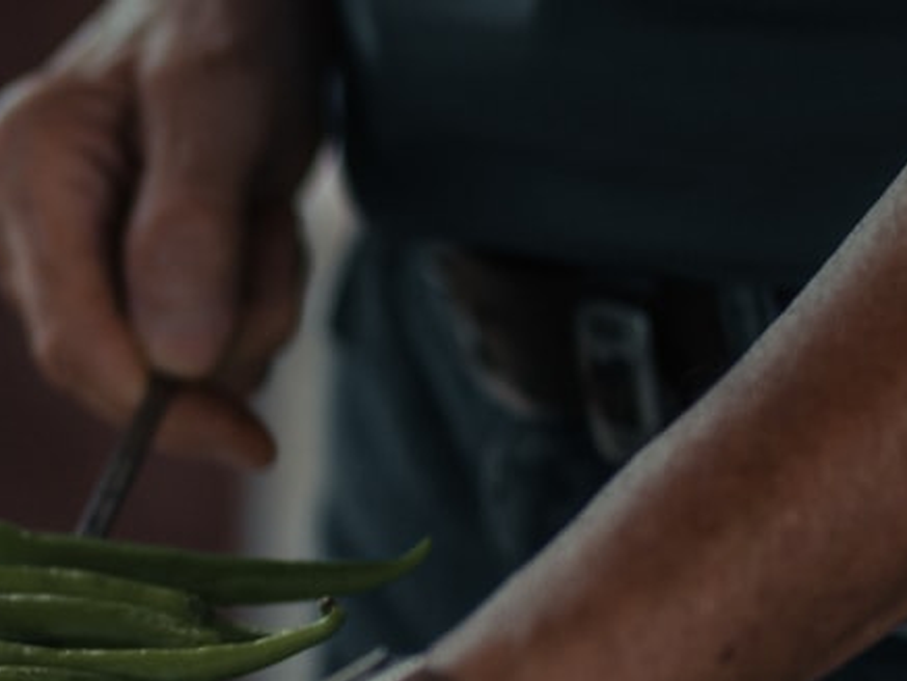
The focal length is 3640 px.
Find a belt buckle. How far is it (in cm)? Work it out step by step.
Location: (619, 374)
Edges: (607, 300), (629, 455)
Apparent size = √((629 - 607)² + (455 - 300)²) = 157 px
True size ≈ 4.3 cm
Depth = focal length · true size / apparent size = 3640 · 4.3 / 157 = 99.7 cm
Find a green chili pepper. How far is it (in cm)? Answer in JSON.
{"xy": [108, 553], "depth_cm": 93.8}
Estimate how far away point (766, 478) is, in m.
0.760
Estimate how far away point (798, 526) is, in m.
0.760
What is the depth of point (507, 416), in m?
1.058
